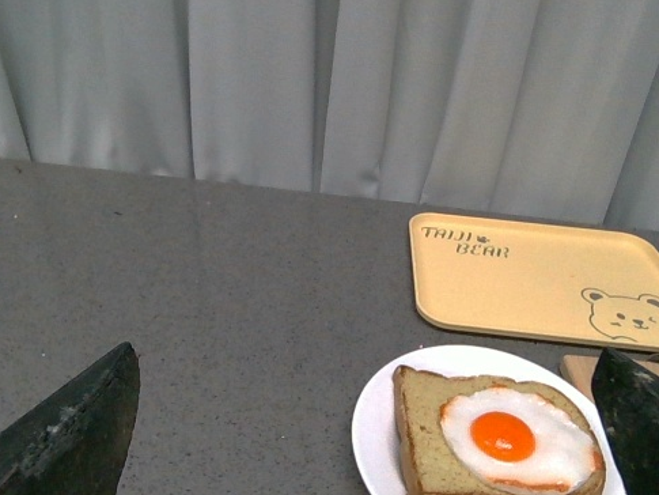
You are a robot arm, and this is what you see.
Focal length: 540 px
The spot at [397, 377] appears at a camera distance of 42.6 centimetres.
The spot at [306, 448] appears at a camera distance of 40.7 centimetres.
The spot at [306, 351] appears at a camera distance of 50.0 centimetres.
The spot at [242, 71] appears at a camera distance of 69.2 centimetres.
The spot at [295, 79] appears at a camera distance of 69.2 centimetres.
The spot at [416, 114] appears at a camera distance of 70.3 centimetres.
